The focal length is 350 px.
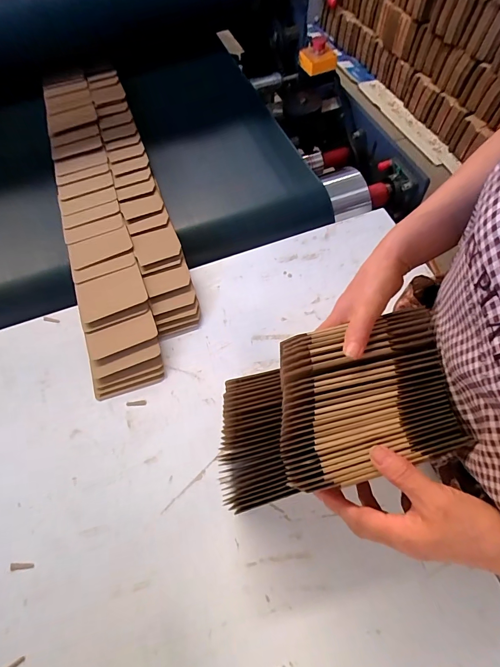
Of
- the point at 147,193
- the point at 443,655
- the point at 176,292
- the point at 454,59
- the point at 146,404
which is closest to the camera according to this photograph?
the point at 443,655

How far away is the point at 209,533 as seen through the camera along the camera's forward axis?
482 millimetres

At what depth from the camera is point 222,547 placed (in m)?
0.474

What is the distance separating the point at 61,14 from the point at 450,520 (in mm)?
1188

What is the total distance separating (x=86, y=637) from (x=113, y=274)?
52.4 centimetres

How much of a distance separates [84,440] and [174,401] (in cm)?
14.7

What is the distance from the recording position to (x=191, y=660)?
421 mm

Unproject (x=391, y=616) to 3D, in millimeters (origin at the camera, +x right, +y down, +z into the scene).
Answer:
(172, 345, 431)

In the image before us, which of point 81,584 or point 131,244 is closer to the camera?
point 81,584

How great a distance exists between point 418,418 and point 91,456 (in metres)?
0.458

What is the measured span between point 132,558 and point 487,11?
2.577 meters

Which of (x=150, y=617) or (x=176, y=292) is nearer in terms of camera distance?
(x=150, y=617)

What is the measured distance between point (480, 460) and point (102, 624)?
473 mm

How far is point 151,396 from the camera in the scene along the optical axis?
0.574m

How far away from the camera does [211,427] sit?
542 millimetres

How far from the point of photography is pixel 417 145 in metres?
2.158

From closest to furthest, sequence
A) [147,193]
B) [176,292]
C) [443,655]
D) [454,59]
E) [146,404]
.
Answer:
[443,655] < [146,404] < [176,292] < [147,193] < [454,59]

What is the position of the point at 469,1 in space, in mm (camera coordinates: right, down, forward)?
(1112, -1681, 1790)

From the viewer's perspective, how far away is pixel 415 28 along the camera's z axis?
2.127m

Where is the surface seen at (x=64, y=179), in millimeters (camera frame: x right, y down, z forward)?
(-399, -333, 762)

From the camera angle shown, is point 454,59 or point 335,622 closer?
point 335,622

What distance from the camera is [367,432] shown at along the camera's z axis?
33.2 cm

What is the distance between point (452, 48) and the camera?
193.2 centimetres
